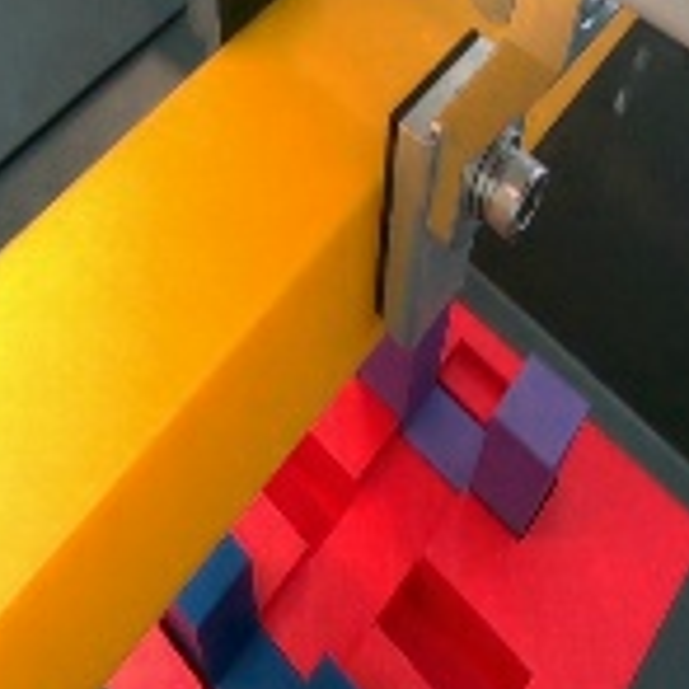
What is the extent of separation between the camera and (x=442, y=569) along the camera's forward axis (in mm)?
338

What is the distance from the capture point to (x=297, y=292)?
0.398 feet

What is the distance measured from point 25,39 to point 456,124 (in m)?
0.476

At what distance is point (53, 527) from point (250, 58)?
7.7 cm

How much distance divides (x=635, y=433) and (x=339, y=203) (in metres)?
0.355

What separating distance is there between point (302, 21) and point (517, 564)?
0.248m

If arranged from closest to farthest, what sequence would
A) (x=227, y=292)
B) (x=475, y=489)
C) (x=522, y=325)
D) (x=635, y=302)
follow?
1. (x=227, y=292)
2. (x=475, y=489)
3. (x=635, y=302)
4. (x=522, y=325)

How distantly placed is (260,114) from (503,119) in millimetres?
43

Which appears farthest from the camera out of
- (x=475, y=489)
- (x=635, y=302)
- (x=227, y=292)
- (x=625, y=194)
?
(x=635, y=302)

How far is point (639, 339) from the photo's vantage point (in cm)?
41.1

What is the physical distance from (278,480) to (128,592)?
278 millimetres

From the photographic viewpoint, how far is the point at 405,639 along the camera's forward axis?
366mm

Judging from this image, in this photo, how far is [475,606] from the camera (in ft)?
1.089

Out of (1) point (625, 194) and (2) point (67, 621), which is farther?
(1) point (625, 194)

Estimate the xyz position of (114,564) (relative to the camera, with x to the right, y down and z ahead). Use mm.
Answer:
(-36, 26, 111)

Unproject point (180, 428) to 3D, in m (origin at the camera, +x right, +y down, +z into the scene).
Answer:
(-0.025, 0.010, 0.109)

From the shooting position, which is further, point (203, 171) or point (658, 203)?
point (658, 203)

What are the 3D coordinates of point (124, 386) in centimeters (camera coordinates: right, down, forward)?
(-3.3, 0.5, 10.7)

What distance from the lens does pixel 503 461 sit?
32.3cm

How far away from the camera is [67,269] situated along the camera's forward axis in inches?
4.54

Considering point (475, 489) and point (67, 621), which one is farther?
point (475, 489)

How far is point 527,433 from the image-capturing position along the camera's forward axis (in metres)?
0.308

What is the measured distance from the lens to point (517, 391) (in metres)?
0.316
